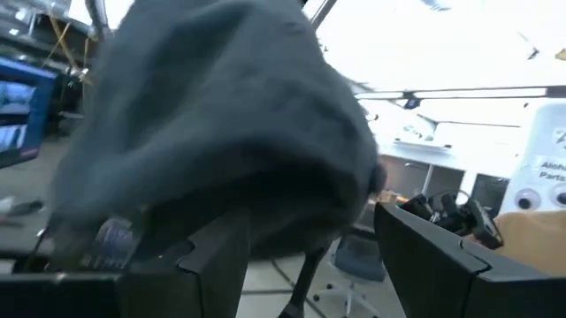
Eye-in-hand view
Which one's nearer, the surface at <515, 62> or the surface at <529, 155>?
The surface at <529, 155>
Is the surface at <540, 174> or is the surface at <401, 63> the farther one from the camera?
The surface at <401, 63>
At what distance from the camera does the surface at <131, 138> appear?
0.3 ft
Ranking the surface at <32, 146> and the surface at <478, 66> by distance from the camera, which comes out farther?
The surface at <478, 66>
